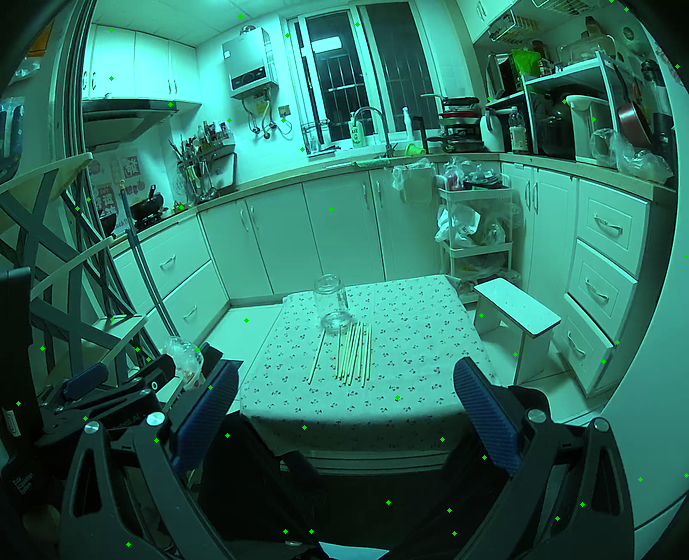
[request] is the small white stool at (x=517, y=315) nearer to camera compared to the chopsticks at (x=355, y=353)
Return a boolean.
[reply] False
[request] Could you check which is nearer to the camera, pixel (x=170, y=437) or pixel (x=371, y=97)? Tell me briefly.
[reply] I'd say pixel (x=170, y=437).
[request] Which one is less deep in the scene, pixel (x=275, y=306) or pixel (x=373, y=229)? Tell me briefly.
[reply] Going with pixel (x=373, y=229).
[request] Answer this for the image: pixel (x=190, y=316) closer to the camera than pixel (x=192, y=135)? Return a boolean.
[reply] True
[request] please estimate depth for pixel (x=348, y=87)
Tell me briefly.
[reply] Around 1.61 m.
